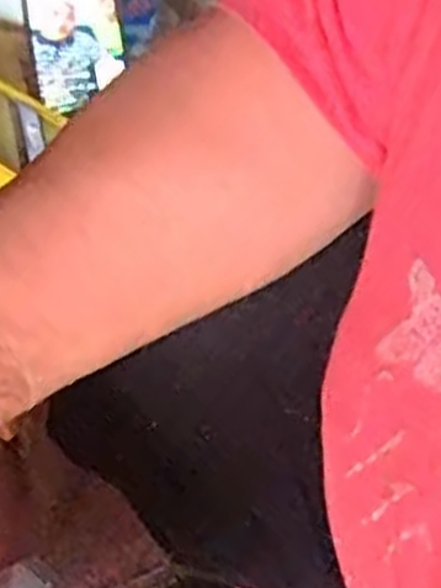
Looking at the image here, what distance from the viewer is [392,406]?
0.244 metres

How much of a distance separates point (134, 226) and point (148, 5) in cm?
67.5

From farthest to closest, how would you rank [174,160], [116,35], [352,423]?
[116,35]
[174,160]
[352,423]

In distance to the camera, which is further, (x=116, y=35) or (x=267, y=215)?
(x=116, y=35)

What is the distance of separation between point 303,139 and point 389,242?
0.276 ft

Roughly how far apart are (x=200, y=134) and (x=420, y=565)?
0.174 m

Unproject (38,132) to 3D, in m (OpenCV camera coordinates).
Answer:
(-0.136, -0.118, 0.724)

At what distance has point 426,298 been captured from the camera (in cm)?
24.5

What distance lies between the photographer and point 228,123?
13.24 inches

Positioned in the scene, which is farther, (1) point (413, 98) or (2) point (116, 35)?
(2) point (116, 35)

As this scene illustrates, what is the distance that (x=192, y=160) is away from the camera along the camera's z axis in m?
0.330

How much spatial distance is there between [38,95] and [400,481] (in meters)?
0.595

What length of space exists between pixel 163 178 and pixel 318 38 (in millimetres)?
71

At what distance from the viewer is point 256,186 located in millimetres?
337

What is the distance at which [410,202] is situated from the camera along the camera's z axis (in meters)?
0.265

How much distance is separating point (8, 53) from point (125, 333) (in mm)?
592

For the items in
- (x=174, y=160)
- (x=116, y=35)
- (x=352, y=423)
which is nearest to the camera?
(x=352, y=423)

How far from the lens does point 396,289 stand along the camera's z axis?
261 mm

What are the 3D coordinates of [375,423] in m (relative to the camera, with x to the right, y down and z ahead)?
(0.041, 0.034, 0.249)

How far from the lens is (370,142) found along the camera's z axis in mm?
342

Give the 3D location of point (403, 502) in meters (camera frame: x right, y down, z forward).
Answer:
(0.045, 0.051, 0.229)

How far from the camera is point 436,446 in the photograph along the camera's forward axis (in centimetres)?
22.6
